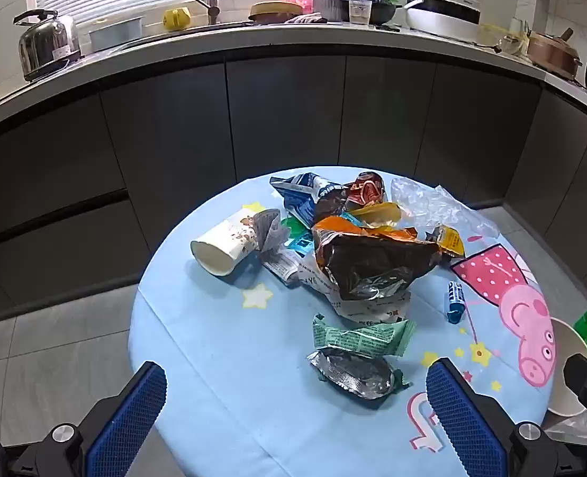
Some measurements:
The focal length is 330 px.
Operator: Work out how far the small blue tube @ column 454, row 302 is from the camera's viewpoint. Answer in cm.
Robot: 34.0 cm
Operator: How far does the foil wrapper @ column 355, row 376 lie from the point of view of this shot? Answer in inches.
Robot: 10.9 in
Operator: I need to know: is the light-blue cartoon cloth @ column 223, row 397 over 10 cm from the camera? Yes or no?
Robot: Yes
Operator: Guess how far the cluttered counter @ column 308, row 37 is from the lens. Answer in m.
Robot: 0.759 m
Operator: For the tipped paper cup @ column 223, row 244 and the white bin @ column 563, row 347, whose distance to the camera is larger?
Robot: The white bin
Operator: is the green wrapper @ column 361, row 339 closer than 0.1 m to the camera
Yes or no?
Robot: No
